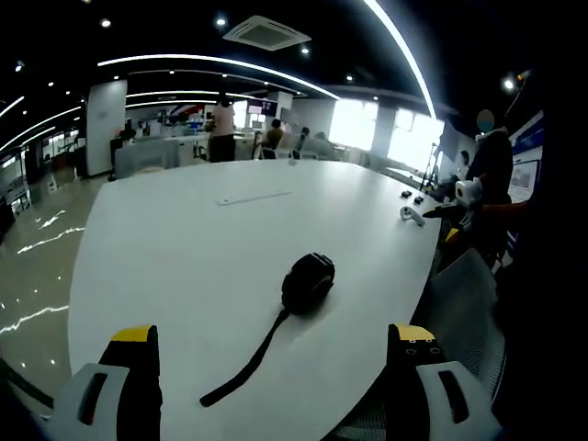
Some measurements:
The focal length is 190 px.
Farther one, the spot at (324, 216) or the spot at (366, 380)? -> the spot at (324, 216)
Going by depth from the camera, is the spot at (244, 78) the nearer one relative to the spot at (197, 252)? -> no
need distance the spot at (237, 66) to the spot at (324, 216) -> 5.20 meters
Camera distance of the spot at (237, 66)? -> 3.52 meters
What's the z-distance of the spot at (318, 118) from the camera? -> 5.71 meters
